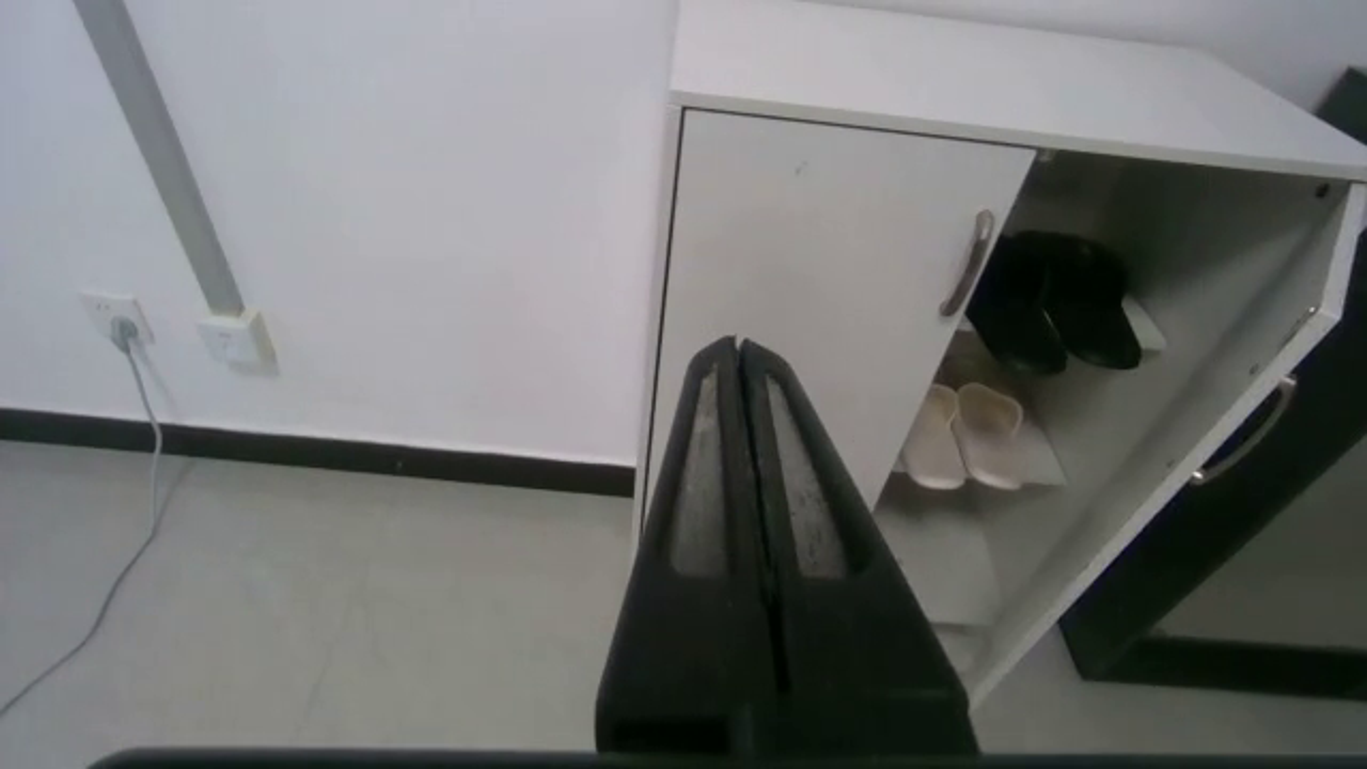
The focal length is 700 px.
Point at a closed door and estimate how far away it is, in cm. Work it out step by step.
Pixel: (823, 278)
Endpoints: (663, 301), (952, 336)
Size in the image = √((952 − 663)² + (336 − 301)²) = 291 px
Physical size ≈ 25.0 cm
Depth = focal length × physical size ÷ size in the image = 700 × 25.0 ÷ 291 = 60.1 cm
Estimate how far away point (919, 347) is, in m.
0.611
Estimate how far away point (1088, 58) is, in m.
0.635
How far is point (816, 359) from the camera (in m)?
0.617
